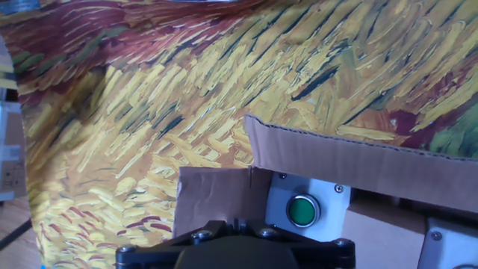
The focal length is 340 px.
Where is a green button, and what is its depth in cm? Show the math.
Location: (301, 209)
Endpoints: (301, 198), (301, 225)
Span in pixels = 225 - 198 = 27 px
Physical span ≈ 2.4 cm
Depth = focal length * physical span / span in pixels = 340 * 2.4 / 27 = 30.2 cm
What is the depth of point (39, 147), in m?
0.50
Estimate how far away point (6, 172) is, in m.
1.31
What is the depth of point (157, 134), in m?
0.47
